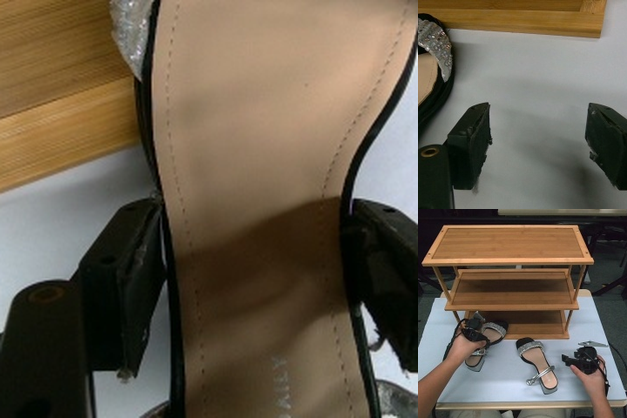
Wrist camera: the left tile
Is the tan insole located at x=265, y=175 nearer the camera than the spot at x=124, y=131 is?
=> Yes.
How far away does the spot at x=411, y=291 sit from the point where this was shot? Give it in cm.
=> 7.2 centimeters.
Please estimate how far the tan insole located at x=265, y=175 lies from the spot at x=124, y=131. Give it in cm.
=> 5.3 centimeters.
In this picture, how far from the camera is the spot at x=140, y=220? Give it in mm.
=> 88 millimeters.
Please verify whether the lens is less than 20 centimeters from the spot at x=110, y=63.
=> Yes.
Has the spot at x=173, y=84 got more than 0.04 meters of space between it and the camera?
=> Yes.
